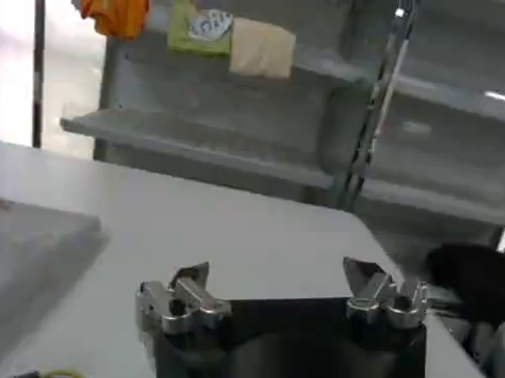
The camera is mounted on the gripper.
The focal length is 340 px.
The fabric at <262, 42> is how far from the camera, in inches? about 41 in
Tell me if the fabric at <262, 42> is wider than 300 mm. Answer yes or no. no
